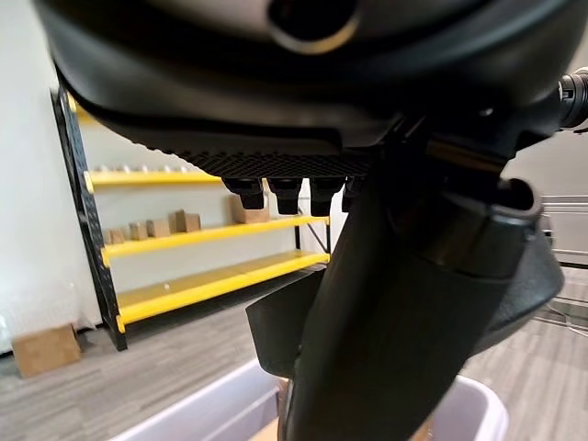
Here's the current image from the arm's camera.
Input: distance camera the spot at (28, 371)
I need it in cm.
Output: 126.7
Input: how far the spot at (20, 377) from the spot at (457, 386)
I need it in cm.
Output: 185.2
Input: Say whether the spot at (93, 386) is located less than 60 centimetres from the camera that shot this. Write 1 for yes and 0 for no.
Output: 0
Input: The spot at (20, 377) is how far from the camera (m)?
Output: 1.282
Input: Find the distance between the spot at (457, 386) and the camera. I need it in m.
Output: 0.472
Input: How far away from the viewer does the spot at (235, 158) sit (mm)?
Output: 78
